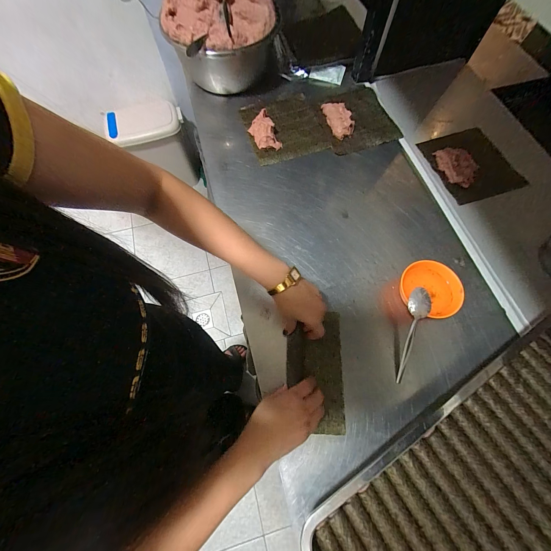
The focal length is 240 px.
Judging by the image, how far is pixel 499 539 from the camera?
13.05 inches

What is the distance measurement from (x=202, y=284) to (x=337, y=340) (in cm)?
104.4

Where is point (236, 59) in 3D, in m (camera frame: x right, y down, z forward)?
(-0.091, -0.505, 0.573)

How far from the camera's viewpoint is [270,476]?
1044 mm

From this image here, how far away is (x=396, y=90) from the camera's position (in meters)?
0.71

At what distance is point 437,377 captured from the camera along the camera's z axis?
1.398 feet

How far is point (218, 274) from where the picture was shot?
1364mm

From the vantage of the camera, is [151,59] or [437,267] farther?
[151,59]

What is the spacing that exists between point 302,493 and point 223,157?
0.69 metres

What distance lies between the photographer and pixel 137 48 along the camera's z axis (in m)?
1.08

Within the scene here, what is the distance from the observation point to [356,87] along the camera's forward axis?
2.188 ft

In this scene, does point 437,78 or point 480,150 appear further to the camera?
point 437,78

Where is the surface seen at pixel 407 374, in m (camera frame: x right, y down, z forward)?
(0.230, 0.171, 0.424)

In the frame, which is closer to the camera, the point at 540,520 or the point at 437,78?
the point at 540,520

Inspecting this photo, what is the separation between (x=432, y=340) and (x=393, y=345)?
7.3cm

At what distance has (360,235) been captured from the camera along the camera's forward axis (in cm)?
53.1

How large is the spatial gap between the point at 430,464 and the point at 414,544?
9.8 cm

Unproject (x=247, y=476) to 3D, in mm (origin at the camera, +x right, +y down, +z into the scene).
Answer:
(-33, 234, 285)

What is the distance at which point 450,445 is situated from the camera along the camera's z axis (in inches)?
14.56

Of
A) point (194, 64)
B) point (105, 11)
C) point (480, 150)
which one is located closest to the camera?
point (480, 150)

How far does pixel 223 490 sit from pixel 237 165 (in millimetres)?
601

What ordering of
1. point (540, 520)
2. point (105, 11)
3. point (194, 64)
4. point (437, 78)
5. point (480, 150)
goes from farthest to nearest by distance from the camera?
point (105, 11)
point (437, 78)
point (194, 64)
point (480, 150)
point (540, 520)

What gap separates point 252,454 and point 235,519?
1.05m
